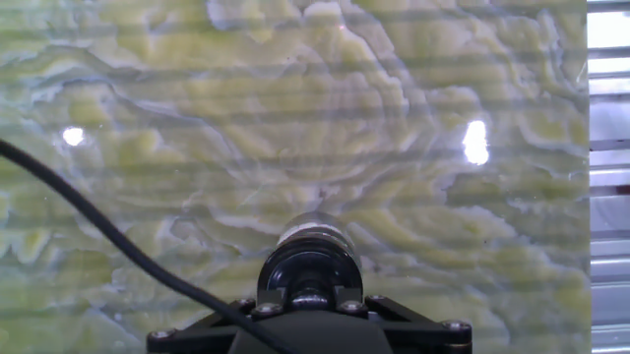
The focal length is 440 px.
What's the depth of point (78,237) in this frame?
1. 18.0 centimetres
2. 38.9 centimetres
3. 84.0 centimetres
2.
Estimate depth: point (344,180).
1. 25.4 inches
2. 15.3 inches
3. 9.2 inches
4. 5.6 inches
2.
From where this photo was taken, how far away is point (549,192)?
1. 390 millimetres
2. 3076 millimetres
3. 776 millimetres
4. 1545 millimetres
1.
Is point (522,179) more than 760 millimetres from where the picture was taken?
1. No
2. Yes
1.
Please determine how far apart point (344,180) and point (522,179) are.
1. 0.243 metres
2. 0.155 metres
2.
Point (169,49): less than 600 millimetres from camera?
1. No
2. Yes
2.
